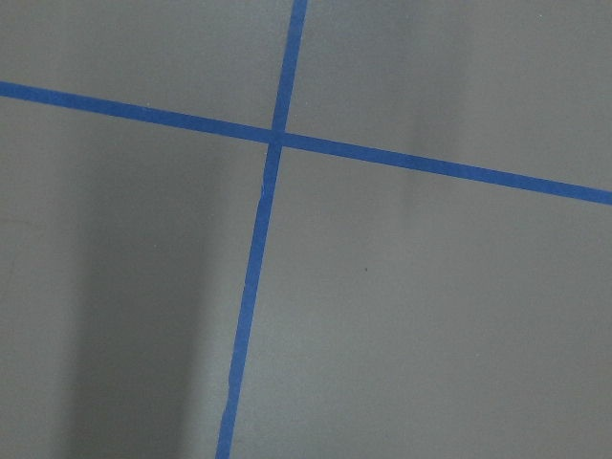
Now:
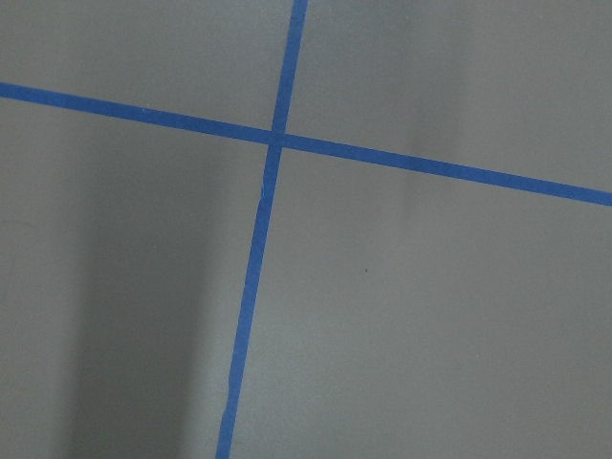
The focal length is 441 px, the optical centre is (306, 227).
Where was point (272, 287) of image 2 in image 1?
[272, 286]
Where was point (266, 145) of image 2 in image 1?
[266, 144]
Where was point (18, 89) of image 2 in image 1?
[19, 88]
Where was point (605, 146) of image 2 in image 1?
[606, 145]
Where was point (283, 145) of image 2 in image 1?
[283, 144]
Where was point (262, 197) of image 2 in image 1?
[262, 196]
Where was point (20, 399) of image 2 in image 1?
[21, 397]
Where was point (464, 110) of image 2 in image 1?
[464, 109]
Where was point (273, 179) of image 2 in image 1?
[273, 178]
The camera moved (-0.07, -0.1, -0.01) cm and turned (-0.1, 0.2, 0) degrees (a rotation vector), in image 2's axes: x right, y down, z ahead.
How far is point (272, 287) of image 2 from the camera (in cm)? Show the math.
Match in image 1: (272, 286)
Lens distortion: small
With the camera's turn undone = (272, 286) rotated by (0.1, -0.2, 0) degrees = (270, 285)
Shift in x = 270 - 272 = -2 px, too small to triangulate
Estimated depth ~ 32.5 cm
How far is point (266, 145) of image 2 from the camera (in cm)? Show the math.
Match in image 1: (266, 144)
Lens distortion: small
With the camera's turn undone = (266, 144) rotated by (0.1, -0.2, 0) degrees = (264, 143)
Shift in x = 264 - 266 = -2 px, too small to triangulate
Estimated depth ~ 31.9 cm
